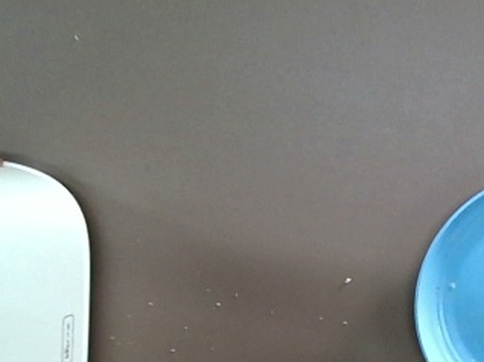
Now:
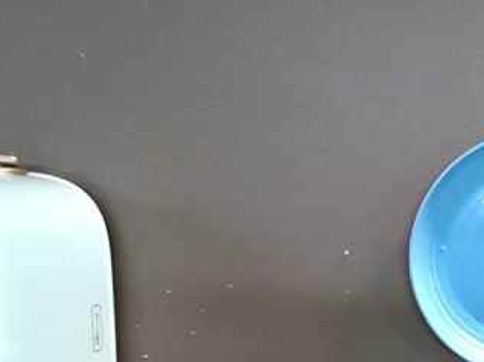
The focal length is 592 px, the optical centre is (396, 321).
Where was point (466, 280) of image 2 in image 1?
[474, 322]
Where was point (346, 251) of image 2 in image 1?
[347, 279]
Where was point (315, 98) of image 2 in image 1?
[330, 111]
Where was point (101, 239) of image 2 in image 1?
[80, 241]
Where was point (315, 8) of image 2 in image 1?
[339, 13]
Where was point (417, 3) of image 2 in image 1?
[451, 20]
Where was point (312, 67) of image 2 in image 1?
[330, 77]
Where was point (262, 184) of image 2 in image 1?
[263, 199]
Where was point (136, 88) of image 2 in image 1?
[133, 81]
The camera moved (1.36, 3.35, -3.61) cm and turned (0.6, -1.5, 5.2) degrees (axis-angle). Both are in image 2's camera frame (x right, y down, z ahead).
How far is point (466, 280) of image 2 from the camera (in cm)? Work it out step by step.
Match in image 1: (474, 322)
Lens distortion: small
Without the rotation = (474, 322) rotated by (-0.6, 1.5, -5.2) degrees = (490, 320)
Parallax in y = 320 - 280 = 40 px
Pixels from centre = 320 - 321 = -1 px
Depth = (focal length · move down - pixels from centre · move ahead) / parallax = (592 · 3.35 - (-1) · (-3.61)) / 40 = (1983.2 - 3.61) / 40 = 1979.59 / 40 = 49.5 cm
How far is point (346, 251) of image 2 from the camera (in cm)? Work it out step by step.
Match in image 1: (347, 279)
Lens distortion: small
Without the rotation = (347, 279) rotated by (-0.6, 1.5, -5.2) degrees = (359, 289)
Parallax in y = 289 - 251 = 38 px
Pixels from centre = 289 - 321 = -32 px
Depth = (focal length · move down - pixels from centre · move ahead) / parallax = (592 · 3.35 - (-32) · (-3.61)) / 38 = (1983.2 - 115.52) / 38 = 1867.68 / 38 = 49.1 cm
